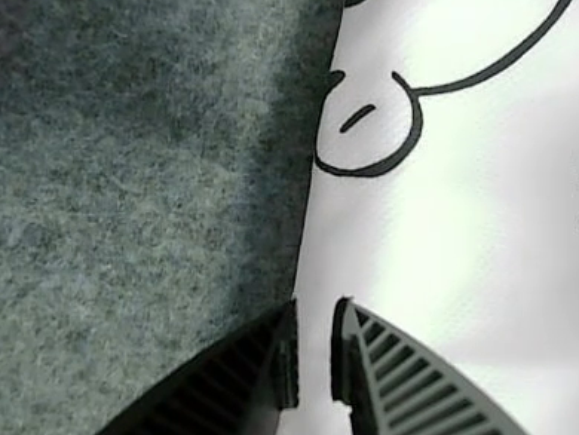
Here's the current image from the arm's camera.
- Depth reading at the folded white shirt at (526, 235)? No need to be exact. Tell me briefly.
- Maybe 16 cm.
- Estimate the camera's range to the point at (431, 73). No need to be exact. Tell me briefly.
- About 16 cm.
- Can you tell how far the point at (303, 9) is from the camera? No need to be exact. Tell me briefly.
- 18 cm or so.
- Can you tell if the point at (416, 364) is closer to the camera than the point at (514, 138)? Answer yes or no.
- yes
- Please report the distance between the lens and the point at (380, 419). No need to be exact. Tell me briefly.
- 10 cm or so.
